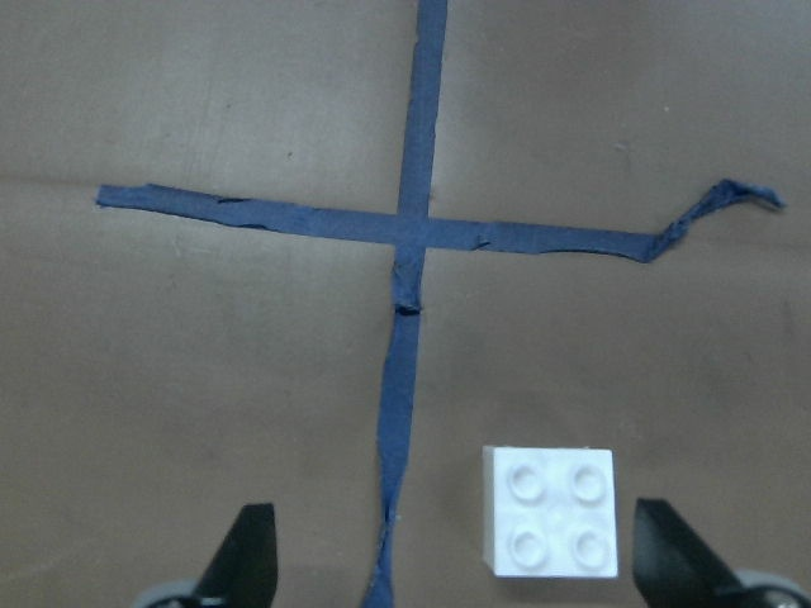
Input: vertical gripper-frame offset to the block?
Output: up 0.2cm
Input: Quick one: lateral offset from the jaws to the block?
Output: right 2.6cm
